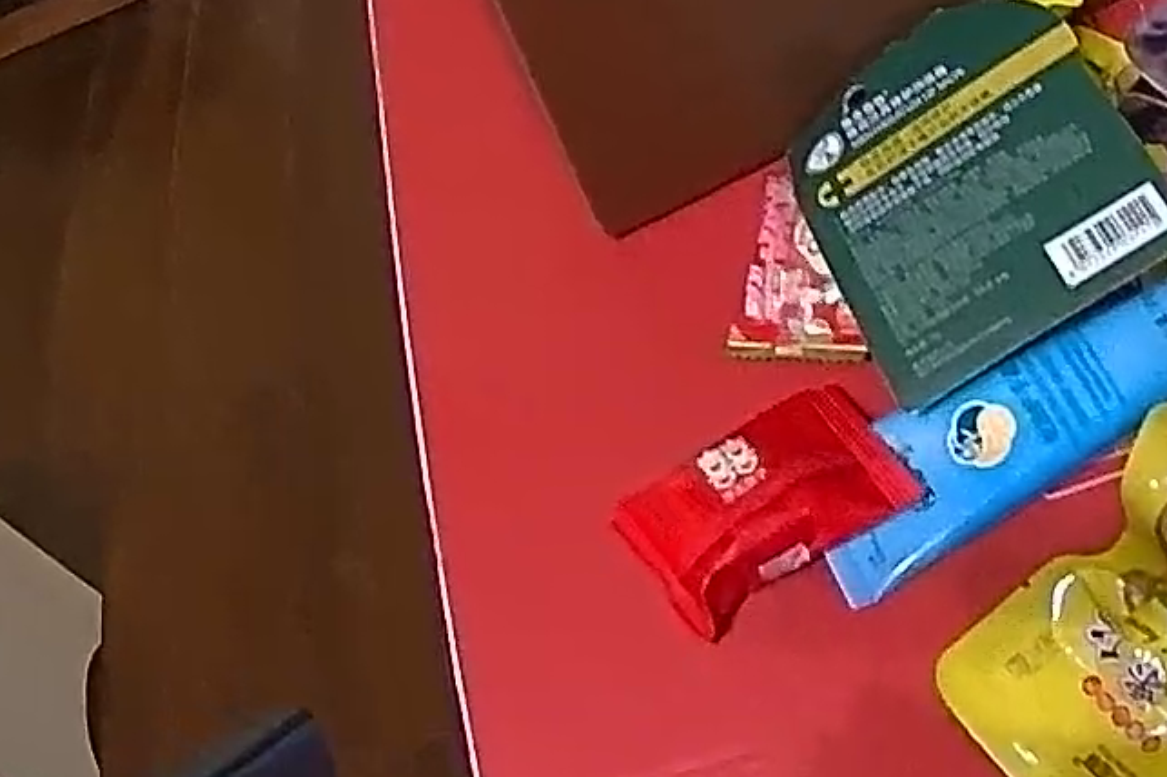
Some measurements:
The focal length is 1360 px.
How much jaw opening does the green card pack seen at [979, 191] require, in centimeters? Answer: 8.7 centimeters
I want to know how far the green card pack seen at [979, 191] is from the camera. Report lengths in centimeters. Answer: 35.2 centimeters
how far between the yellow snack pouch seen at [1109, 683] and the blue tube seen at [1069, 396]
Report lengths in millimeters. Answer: 73 millimeters
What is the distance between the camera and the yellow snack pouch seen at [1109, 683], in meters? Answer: 0.311 meters
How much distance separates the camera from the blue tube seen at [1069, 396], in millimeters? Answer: 336 millimeters
